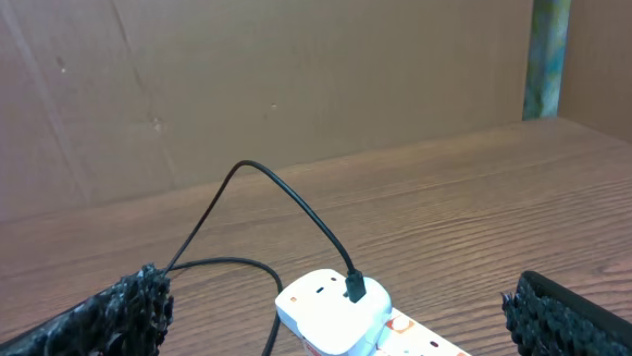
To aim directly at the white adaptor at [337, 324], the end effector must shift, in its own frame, down.
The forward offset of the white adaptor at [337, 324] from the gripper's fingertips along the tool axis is 0.11m.
